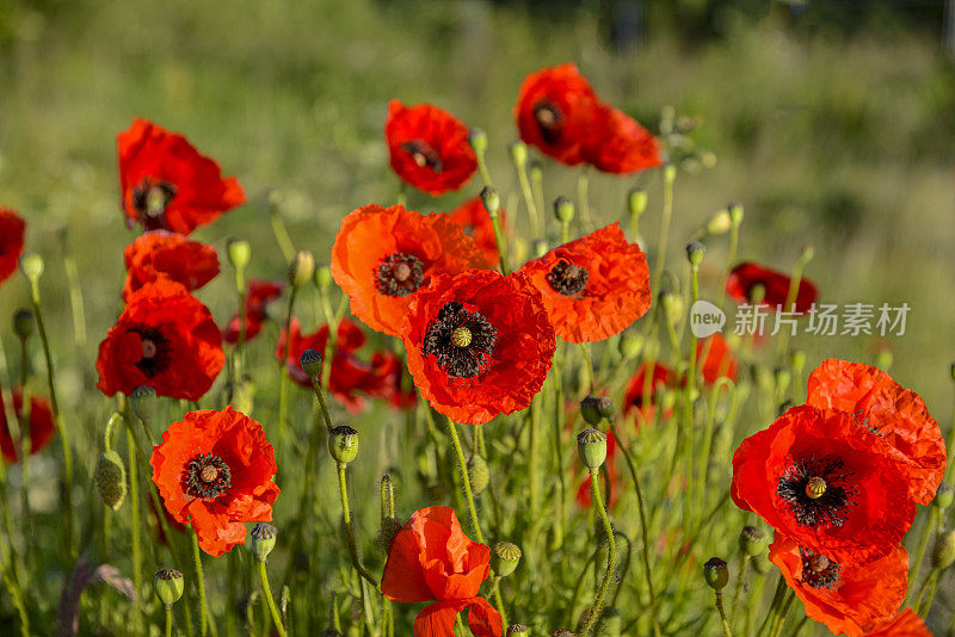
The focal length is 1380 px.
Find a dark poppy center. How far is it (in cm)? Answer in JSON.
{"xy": [817, 492], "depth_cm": 49.5}
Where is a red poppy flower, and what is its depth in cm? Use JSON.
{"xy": [824, 484], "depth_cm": 49.7}
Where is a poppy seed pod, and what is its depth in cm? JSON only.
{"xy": [111, 478], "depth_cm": 52.6}
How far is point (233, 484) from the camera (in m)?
0.52
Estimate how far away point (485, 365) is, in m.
0.54
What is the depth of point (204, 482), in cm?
51.9
